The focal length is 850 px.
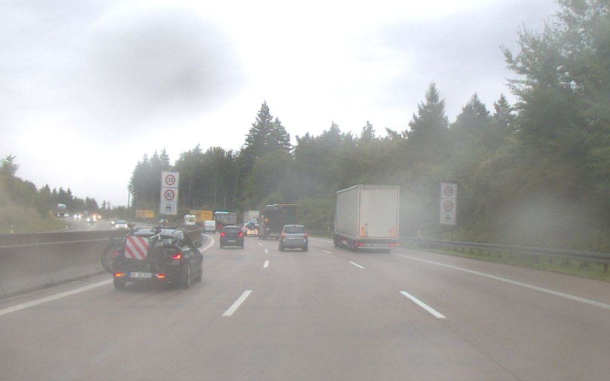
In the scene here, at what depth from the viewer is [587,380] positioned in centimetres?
852

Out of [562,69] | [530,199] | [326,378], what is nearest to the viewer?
[326,378]

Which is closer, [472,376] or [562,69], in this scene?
[472,376]

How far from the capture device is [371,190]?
167ft

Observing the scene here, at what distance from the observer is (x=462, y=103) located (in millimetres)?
61571

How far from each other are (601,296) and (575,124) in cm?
2345

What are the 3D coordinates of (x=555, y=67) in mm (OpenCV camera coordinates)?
(13561, -6370, 45803)

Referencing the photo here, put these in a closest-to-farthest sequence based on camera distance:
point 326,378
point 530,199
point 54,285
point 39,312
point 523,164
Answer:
point 326,378
point 39,312
point 54,285
point 530,199
point 523,164

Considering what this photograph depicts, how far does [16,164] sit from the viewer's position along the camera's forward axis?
58.4 ft

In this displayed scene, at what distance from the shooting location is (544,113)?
44.9 meters

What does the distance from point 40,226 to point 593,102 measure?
29.3m

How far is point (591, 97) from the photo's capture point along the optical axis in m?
42.4

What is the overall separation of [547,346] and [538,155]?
3682 cm

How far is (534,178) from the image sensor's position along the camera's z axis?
2019 inches

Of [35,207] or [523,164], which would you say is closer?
[35,207]

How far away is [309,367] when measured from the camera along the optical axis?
31.0ft

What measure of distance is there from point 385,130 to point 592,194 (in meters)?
14.2

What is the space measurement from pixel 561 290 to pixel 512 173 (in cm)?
3494

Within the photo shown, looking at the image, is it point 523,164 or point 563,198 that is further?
point 523,164

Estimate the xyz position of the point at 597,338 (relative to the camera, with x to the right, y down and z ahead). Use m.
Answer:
(4.17, 2.01, 11.91)

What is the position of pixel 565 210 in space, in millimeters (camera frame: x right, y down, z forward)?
(15113, 1099, 48743)

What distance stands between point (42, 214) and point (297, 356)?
9.50 meters

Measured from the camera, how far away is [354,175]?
50.9 m
